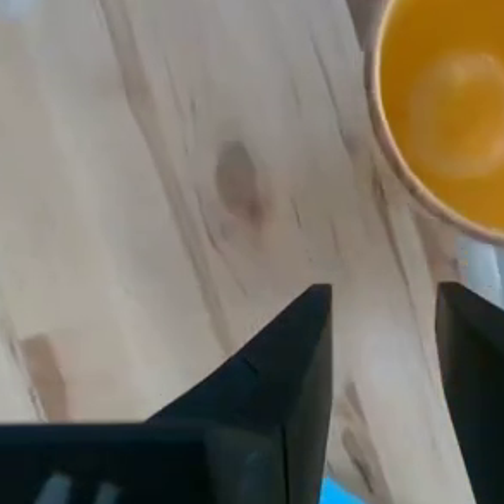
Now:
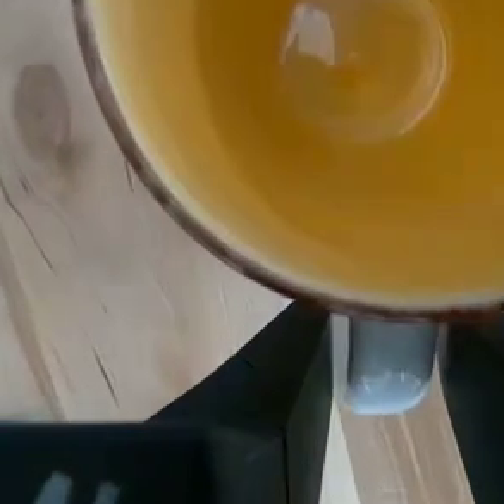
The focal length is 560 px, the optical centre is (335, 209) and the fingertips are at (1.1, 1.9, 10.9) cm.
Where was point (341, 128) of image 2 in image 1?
[452, 167]
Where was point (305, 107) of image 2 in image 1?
[427, 153]
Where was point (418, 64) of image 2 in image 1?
out of view
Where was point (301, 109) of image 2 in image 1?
[428, 156]
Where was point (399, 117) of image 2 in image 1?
[499, 155]
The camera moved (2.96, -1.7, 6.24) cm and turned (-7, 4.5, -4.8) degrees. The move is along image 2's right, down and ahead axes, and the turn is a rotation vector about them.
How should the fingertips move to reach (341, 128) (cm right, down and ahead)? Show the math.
Match in image 1: (452, 167)
Lens distortion: small
Corrected for the turn = (452, 167) rotated by (7, -4.5, 4.8) degrees = (414, 107)
Parallax in x = 414 - 341 = 73 px
Pixels from centre = 414 - 335 = 79 px
Depth = (focal length × move right - pixels from centre × move ahead) / parallax = (560 × 2.96 - 79 × 6.24) / 73 = (1657.6 - 492.96) / 73 = 1164.64 / 73 = 16.0 cm
Right of the camera = (x - centre x) × depth / focal length = (341 - 335) × 16.0 / 560 = 0.2 cm
Down from the camera = (y - centre y) × depth / focal length = (128 - 209) × 16.0 / 560 = -2.3 cm
Offset = (right, down, depth) - fingertips = (0.2, -2.3, 16.0) - (1.1, 1.9, 10.9) = (-0.9, -4.2, 5.1) cm
Between the fingers? no
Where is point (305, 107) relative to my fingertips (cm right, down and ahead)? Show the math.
Match in image 1: (427, 153)
Lens distortion: small
Corrected for the turn = (427, 153) rotated by (7, -4.5, 4.8) degrees = (391, 90)
Parallax in x = 391 - 305 = 86 px
Pixels from centre = 391 - 335 = 56 px
Depth = (focal length × move right - pixels from centre × move ahead) / parallax = (560 × 2.96 - 56 × 6.24) / 86 = (1657.6 - 349.44) / 86 = 1308.16 / 86 = 15.2 cm
Right of the camera = (x - centre x) × depth / focal length = (305 - 335) × 15.2 / 560 = -0.8 cm
Down from the camera = (y - centre y) × depth / focal length = (107 - 209) × 15.2 / 560 = -2.8 cm
Offset = (right, down, depth) - fingertips = (-0.8, -2.8, 15.2) - (1.1, 1.9, 10.9) = (-1.9, -4.7, 4.3) cm
Between the fingers? no
